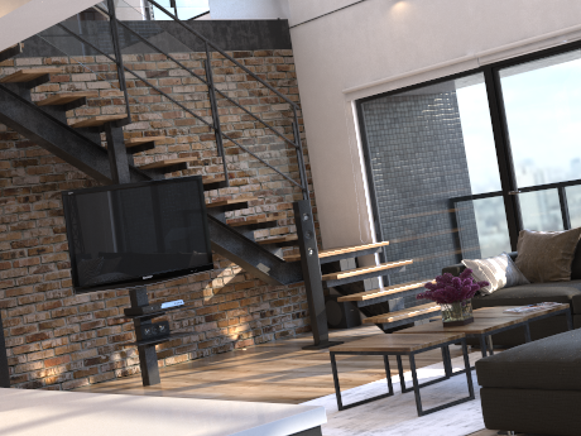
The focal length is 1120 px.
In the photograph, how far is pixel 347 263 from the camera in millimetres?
9737

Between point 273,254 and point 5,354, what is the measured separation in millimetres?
2485

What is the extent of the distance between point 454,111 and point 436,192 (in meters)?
0.72

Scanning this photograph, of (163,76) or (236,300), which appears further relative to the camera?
(236,300)

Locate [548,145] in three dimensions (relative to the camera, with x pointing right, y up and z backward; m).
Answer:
(1.98, 0.55, -8.56)

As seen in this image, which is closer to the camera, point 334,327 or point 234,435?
point 234,435

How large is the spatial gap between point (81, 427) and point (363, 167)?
7.74 metres

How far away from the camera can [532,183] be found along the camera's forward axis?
8.73 meters

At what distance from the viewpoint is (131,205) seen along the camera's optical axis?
27.2 feet

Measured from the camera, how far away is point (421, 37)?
933cm

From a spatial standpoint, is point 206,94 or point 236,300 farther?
point 236,300

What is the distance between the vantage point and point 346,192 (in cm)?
1029

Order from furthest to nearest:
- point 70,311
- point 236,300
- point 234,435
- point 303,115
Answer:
point 303,115
point 236,300
point 70,311
point 234,435

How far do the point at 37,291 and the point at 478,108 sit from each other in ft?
12.5

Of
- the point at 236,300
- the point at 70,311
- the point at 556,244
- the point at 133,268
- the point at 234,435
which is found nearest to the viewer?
the point at 234,435

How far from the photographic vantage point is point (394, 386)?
21.8 ft

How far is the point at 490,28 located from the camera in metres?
8.75

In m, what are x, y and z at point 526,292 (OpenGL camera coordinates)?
(1.54, -0.49, -7.33)

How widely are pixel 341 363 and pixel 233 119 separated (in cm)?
219

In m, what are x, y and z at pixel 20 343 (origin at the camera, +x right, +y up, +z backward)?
(-2.07, -0.96, -8.66)

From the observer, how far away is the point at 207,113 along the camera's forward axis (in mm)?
8774

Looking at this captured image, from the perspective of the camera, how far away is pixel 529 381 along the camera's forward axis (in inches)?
186

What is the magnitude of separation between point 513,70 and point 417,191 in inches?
58.0
